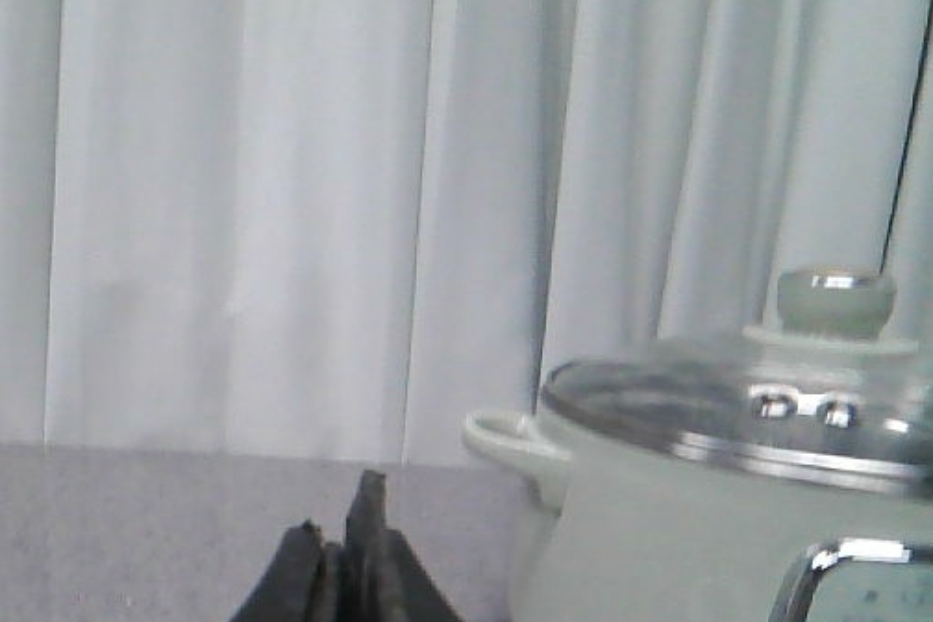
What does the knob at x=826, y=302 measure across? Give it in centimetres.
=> 2.9 cm
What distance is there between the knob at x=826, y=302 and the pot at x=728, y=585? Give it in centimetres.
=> 14.1 cm
